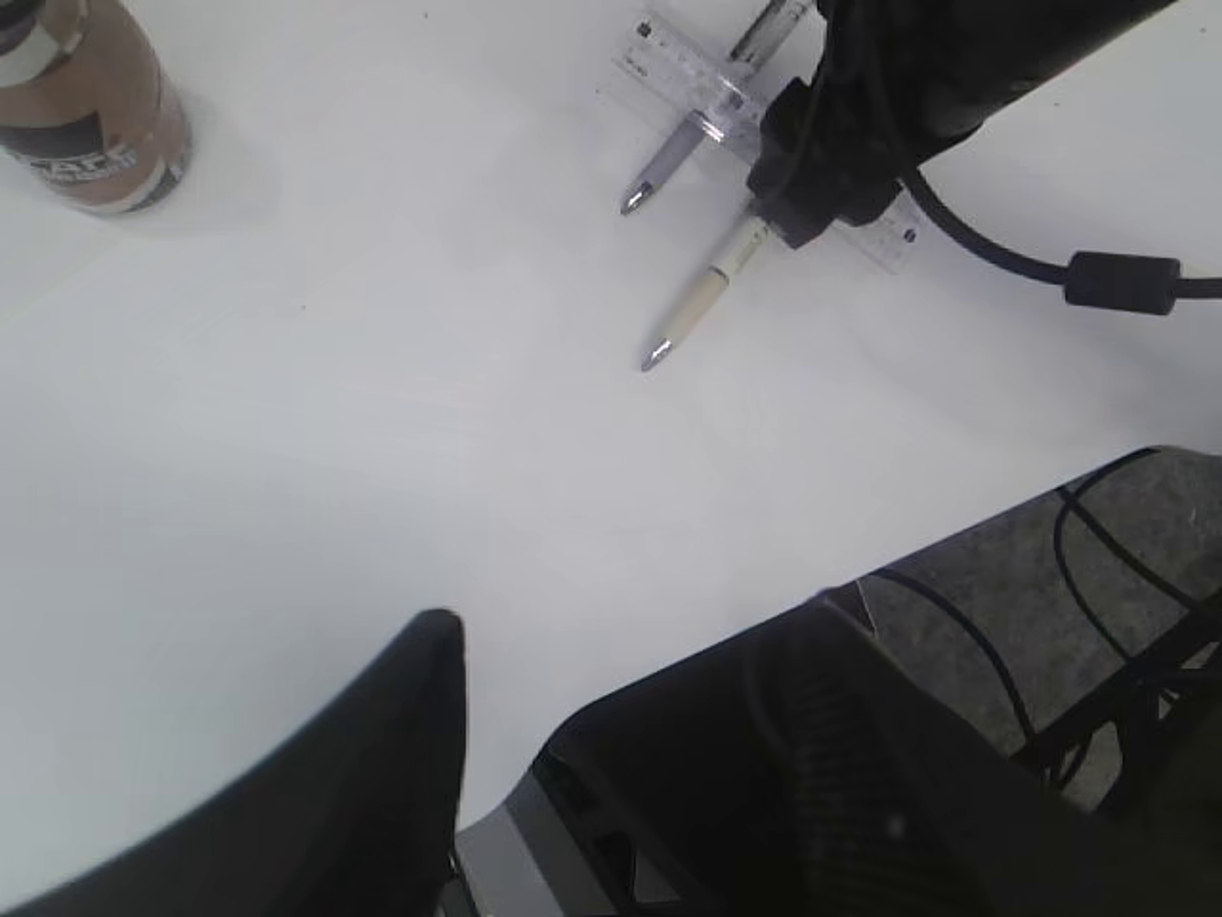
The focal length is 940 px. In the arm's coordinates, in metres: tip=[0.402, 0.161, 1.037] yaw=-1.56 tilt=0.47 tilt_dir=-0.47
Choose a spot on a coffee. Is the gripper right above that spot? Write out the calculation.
Coffee: at (90, 109)
Going straight down, the gripper lands at: (467, 529)
Gap right in the picture ≈ -0.120 m
Gap up in the picture ≈ 0.131 m
Picture right, in the arm's axes = (cos(yaw), sin(yaw)) = (cos(-1.56), sin(-1.56)) = (0.011, -1.000)
Picture up, in the arm's axes = (-sin(yaw), cos(yaw)) = (1.000, 0.011)
Move = gap right × picture right + gap up × picture up = -0.120 × (0.011, -1.000) + 0.131 × (1.000, 0.011) = (0.130, 0.121) m
New position = tip + move = (0.402, 0.161) + (0.130, 0.121) = (0.532, 0.282) m
Length of the move = √(0.130² + 0.121²) = 0.178 m
Lined up (within 0.02 m)? 0.178 ≥ 0.02, so no
